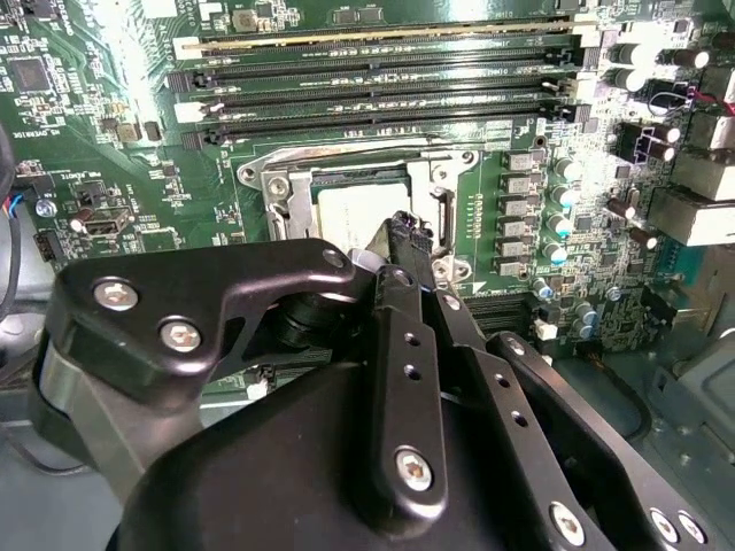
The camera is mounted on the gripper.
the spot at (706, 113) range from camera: 18.6 cm
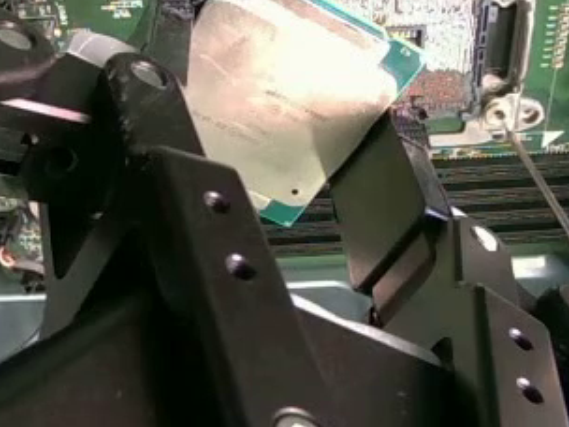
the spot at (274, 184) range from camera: 15.8 cm
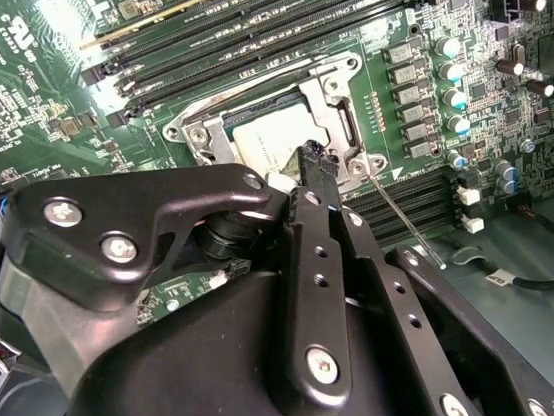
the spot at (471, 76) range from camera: 19.3 cm
